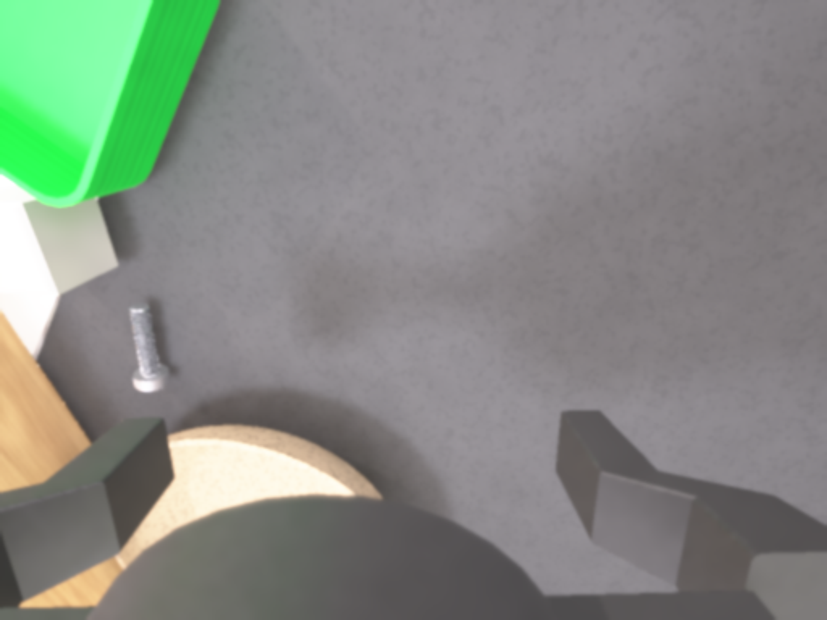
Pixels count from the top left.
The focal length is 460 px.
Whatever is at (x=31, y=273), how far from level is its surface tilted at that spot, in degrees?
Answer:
1 degree
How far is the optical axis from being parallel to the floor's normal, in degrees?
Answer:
28 degrees
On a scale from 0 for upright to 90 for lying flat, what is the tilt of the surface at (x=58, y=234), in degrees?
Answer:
0 degrees
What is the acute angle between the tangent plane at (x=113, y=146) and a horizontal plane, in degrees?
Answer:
90 degrees
